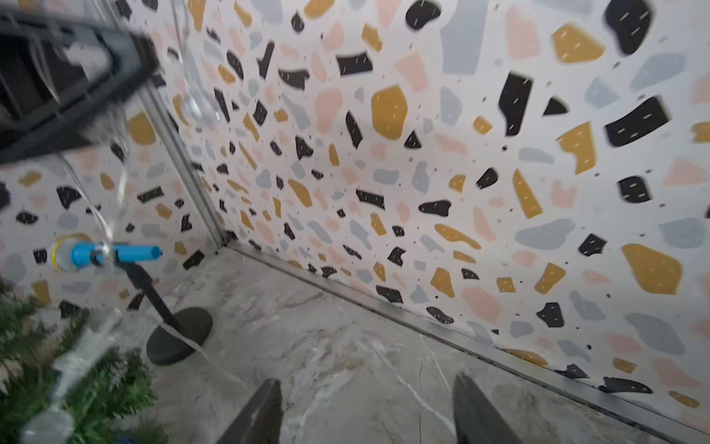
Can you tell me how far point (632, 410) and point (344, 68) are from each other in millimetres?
537

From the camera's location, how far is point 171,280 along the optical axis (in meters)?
0.816

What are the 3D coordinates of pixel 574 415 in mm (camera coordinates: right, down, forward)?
(273, 223, 381)

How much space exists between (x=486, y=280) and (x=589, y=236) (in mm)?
144

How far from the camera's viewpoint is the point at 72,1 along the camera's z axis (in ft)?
1.912

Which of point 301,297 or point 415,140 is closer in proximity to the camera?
point 415,140

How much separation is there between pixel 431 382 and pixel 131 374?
1.218 ft

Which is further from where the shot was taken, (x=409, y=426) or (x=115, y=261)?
(x=115, y=261)

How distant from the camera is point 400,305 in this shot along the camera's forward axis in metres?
0.589

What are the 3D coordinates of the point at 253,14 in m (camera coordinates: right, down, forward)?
(-0.140, -0.270, 0.439)

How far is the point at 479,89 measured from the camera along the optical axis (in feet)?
1.044

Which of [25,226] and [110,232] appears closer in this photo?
[25,226]

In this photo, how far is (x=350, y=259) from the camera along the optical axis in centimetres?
60.8

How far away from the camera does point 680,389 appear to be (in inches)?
13.71

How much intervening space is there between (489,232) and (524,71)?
183 millimetres

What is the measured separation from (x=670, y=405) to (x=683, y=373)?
54 millimetres

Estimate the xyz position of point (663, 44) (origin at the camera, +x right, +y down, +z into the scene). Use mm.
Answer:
(233, -125, 224)

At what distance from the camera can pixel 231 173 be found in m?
0.700

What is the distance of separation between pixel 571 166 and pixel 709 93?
0.102 meters

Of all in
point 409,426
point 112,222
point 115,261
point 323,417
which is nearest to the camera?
point 409,426

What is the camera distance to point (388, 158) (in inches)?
17.01

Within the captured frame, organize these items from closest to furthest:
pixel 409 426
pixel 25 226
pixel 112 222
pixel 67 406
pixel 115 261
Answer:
1. pixel 67 406
2. pixel 409 426
3. pixel 115 261
4. pixel 25 226
5. pixel 112 222

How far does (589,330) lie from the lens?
1.249 feet
